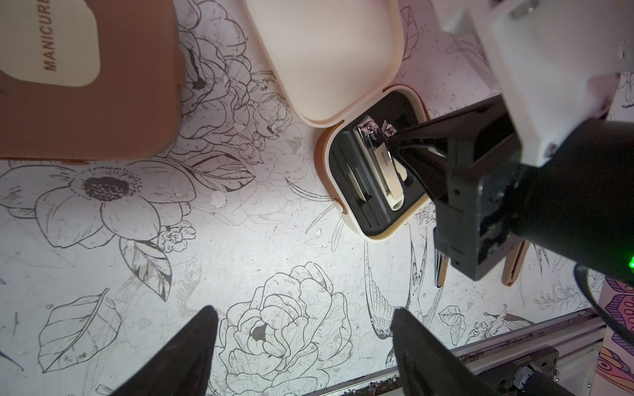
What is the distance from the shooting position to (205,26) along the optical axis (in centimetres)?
14.9

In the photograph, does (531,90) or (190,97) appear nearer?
(531,90)

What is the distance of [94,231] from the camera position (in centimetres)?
14.3

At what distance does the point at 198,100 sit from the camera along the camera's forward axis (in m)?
0.153

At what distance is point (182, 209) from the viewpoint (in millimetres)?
159

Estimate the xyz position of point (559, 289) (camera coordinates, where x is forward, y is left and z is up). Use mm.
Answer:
(370, -424, -147)

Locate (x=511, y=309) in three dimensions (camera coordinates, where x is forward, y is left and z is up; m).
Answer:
(0.327, -0.304, -0.159)

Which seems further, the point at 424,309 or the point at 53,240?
the point at 424,309

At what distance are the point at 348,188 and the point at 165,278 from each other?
15.2 cm

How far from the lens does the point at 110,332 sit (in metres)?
0.153

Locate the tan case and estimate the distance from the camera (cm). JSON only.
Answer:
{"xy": [103, 112], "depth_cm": 11.8}

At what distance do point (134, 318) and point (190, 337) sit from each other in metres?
0.121

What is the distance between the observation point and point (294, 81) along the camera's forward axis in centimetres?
17.0

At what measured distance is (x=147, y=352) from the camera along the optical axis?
0.535 feet

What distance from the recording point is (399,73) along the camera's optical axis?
203 millimetres

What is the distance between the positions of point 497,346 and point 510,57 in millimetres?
412

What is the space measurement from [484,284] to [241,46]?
14.90 inches

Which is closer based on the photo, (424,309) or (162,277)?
(162,277)
